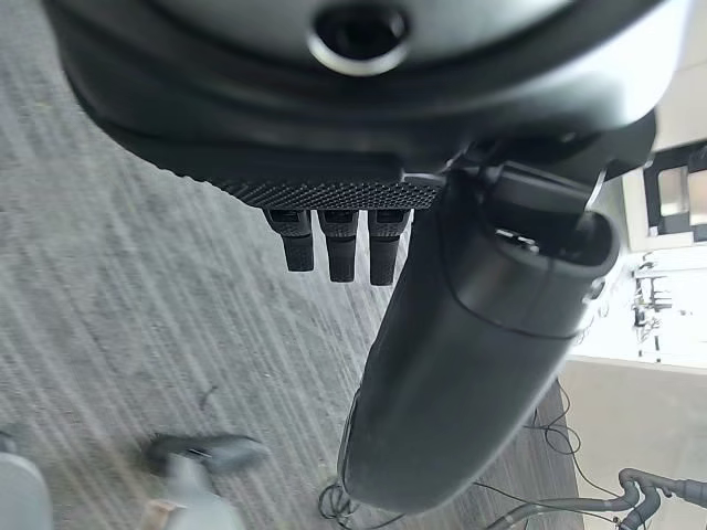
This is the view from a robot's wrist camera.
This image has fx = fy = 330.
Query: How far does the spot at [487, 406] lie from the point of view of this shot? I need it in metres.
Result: It's 0.064 metres away.
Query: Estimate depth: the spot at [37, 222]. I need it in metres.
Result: The spot at [37, 222] sits about 0.463 metres away.
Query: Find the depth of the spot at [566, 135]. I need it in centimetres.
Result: I'd estimate 5.1 centimetres.
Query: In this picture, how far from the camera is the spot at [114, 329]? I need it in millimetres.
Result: About 514 millimetres from the camera.
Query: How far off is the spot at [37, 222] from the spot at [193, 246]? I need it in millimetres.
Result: roughly 198 millimetres
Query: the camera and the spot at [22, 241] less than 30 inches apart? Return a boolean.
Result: True
